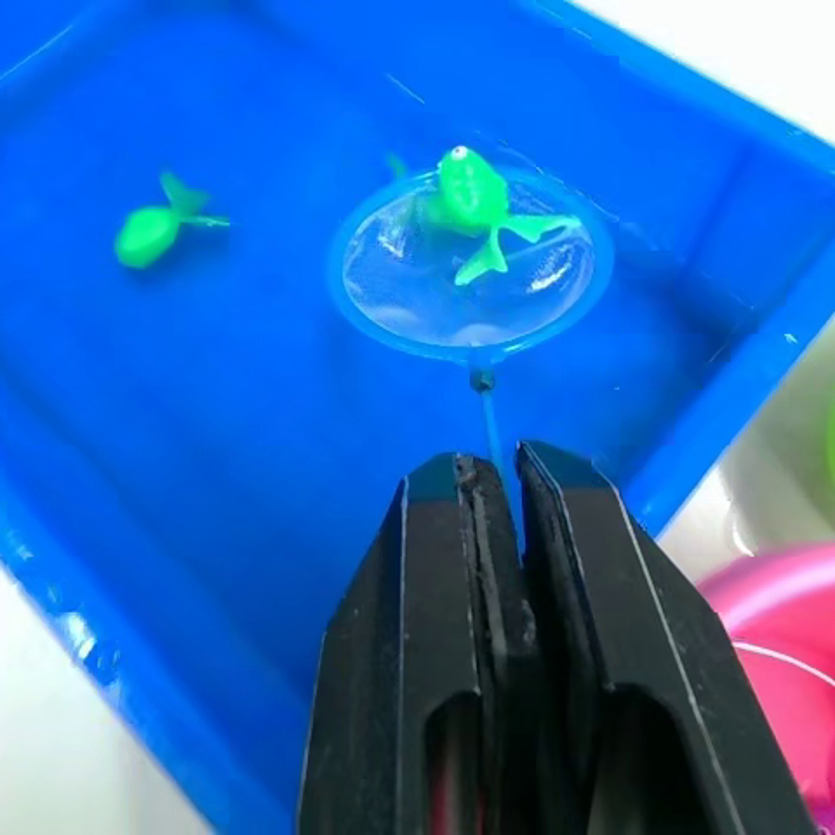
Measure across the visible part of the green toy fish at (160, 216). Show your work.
True size ≈ 3.3 cm
Opposite edges: (115, 240), (205, 194)
Size in the image = √((205 - 115)² + (240 - 194)²) = 101 px
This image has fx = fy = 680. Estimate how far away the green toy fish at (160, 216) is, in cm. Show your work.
Distance from the camera = focal length × true size / size in the image = 680 × 3.3 / 101 = 22.2 cm
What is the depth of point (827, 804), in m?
0.16
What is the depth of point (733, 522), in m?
0.20
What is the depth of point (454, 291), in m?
0.18
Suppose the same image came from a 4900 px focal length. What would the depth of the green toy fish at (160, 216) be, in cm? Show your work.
Distance from the camera = focal length × true size / size in the image = 4900 × 3.3 / 101 = 160.1 cm
